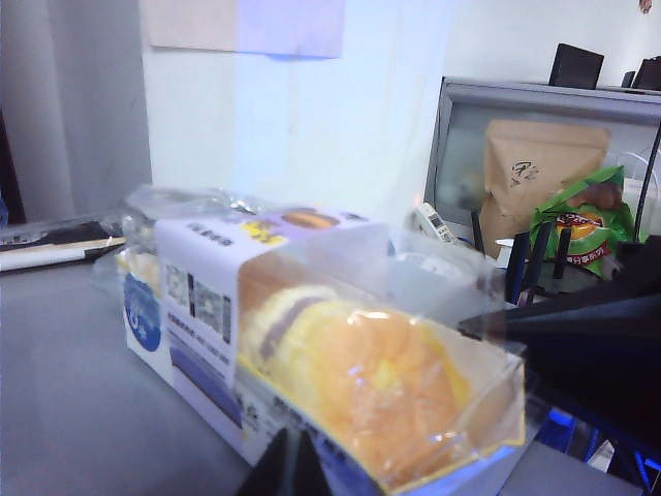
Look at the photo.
- The point at [640, 118] is how far from the camera? Tell me briefly.
- 83.3 cm from the camera.
- If you measured straight from the point at [74, 346] to the point at [640, 118] with a ruler, what would you get? Tell me briefly.
- Just about 94.8 cm.
- Need the farther of the point at [74, 346] and the point at [252, 111] from the camera. Tell me briefly.
- the point at [252, 111]
- How far from the camera would you say the point at [86, 452] is? Answer in a sentence.
- I'd estimate 13.8 cm.
- Estimate the camera's range to the point at [250, 143]. Answer in a sentence.
- The camera is 56.6 cm from the point at [250, 143].
- What's the straight distance from the point at [86, 452] over to the point at [87, 133]? Answer in a sentence.
- That's roughly 49.5 cm.
- Are the camera and the point at [248, 303] less than 5 cm apart?
- No.
